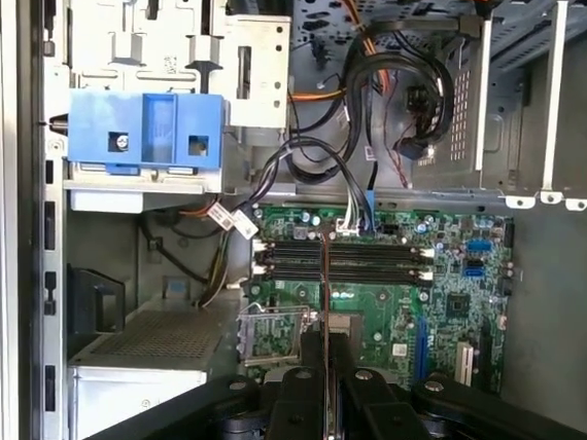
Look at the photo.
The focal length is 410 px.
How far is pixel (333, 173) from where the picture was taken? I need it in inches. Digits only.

14.2

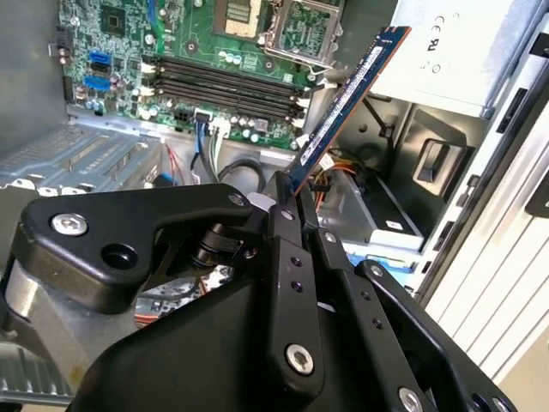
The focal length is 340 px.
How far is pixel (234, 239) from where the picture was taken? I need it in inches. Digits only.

4.2

